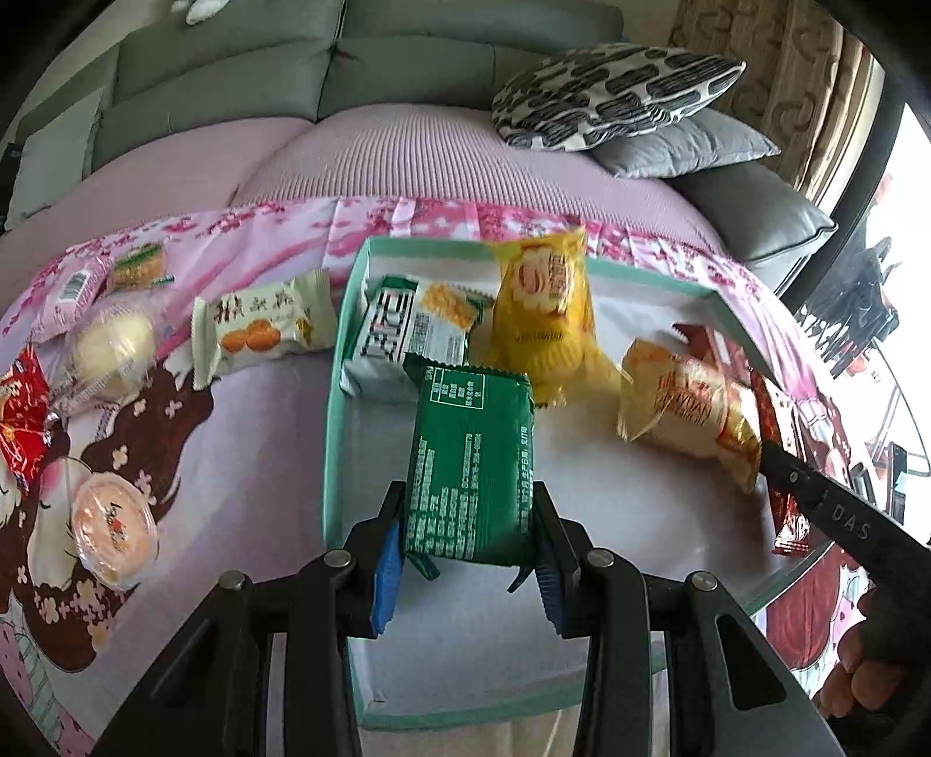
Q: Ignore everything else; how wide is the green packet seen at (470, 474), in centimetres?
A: around 3.8 centimetres
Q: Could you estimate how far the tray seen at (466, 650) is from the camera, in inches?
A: around 4.2 inches
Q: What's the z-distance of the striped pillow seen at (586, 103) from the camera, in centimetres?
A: around 35.4 centimetres
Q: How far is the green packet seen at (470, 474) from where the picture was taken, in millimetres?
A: around 106 millimetres
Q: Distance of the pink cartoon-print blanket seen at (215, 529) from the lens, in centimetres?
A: around 11.5 centimetres
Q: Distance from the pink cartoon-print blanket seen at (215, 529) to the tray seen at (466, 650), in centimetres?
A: around 11.1 centimetres
